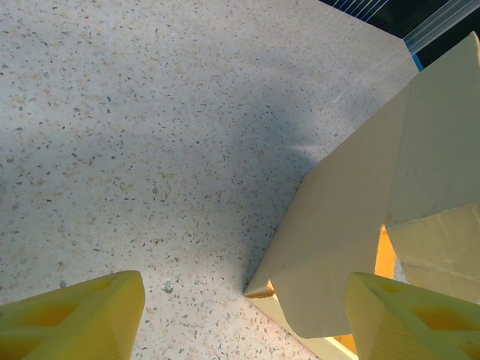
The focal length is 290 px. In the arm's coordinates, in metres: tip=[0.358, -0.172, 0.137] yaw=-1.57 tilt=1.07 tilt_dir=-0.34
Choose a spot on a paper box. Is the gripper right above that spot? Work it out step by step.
Paper box: pixel (403, 174)
Where the gripper would land: (141, 311)
Gap right in the picture ≈ 0.083 m
Gap up in the picture ≈ 0.058 m
Picture right, in the arm's axes = (cos(yaw), sin(yaw)) = (cos(-1.57), sin(-1.57)) = (0.001, -1.000)
Picture up, in the arm's axes = (-sin(yaw), cos(yaw)) = (1.000, 0.001)
Move = gap right · picture right + gap up · picture up = 0.083 · (0.001, -1.000) + 0.058 · (1.000, 0.001) = (0.058, -0.083) m
Goal = tip + move = (0.358, -0.172) + (0.058, -0.083) = (0.416, -0.255) m
Length of the move = √(0.058² + (-0.083)²) = 0.101 m
Lined up (within 0.02 m)? 0.101 ≥ 0.02, so no
